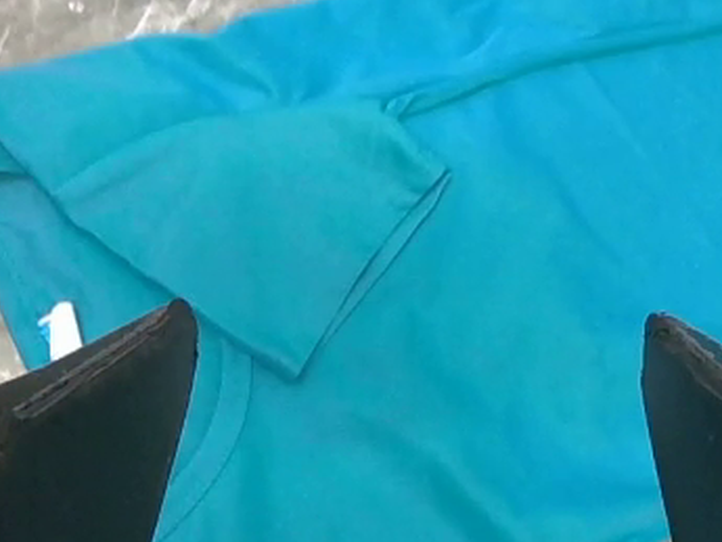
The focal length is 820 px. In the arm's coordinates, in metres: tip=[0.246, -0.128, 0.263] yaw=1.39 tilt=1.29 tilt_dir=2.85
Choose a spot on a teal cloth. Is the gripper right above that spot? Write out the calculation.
Teal cloth: pixel (421, 193)
Going straight down, the gripper lands at: (244, 466)
Gap right in the picture ≈ 0.075 m
Gap up in the picture ≈ 0.141 m
Picture right, in the arm's axes = (cos(yaw), sin(yaw)) = (cos(1.39), sin(1.39)) = (0.180, 0.984)
Picture up, in the arm's axes = (-sin(yaw), cos(yaw)) = (-0.984, 0.180)
Move = gap right · picture right + gap up · picture up = 0.075 · (0.180, 0.984) + 0.141 · (-0.984, 0.180) = (-0.125, 0.099) m
New position = tip + move = (0.246, -0.128) + (-0.125, 0.099) = (0.121, -0.029) m
Distance to move = √((-0.125)² + 0.099²) = 0.159 m
Lined up (within 0.02 m)? 0.159 ≥ 0.02, so no
